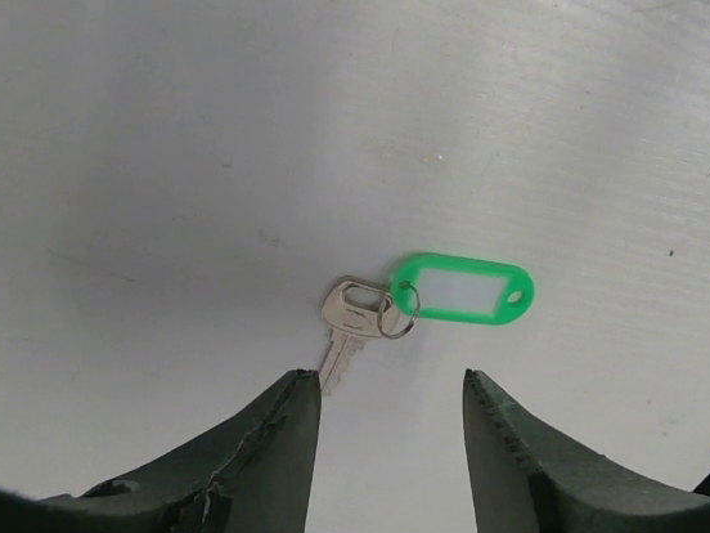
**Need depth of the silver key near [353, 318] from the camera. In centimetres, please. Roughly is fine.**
18 centimetres

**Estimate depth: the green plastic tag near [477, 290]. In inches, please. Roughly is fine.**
7 inches

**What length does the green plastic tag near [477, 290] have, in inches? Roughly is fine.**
2 inches

